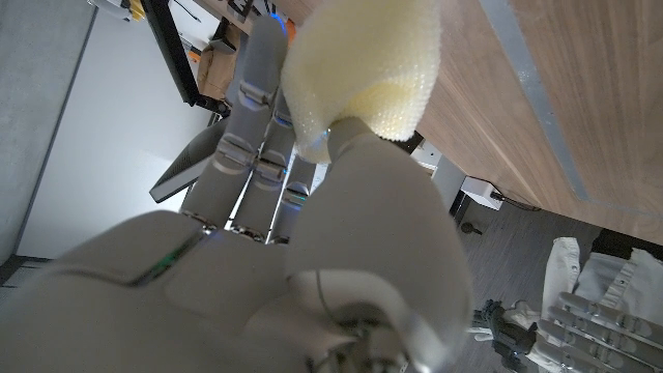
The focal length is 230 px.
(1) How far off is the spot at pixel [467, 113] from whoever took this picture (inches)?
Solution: It's roughly 14.6 inches from the lens.
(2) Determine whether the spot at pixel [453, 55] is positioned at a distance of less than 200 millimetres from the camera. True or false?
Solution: false
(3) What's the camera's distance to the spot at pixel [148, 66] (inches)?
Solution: Its depth is about 64.4 inches.
